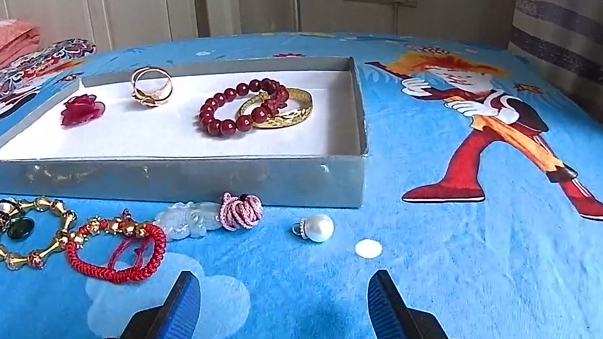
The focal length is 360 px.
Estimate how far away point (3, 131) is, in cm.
34.3
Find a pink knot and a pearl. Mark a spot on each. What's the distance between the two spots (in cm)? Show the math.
Pink knot: at (240, 212), depth ~ 17.2 cm
Pearl: at (315, 228), depth ~ 16.8 cm
Offset across the image ~ 3.6 cm
Depth offset = 17.2 - 16.8 = 0.4 cm
Total distance = sqrt(offset across the image**2 + depth offset**2) = sqrt(3.6**2 + 0.4**2) = 3.6 cm
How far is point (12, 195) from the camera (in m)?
0.224
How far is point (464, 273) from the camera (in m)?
0.148
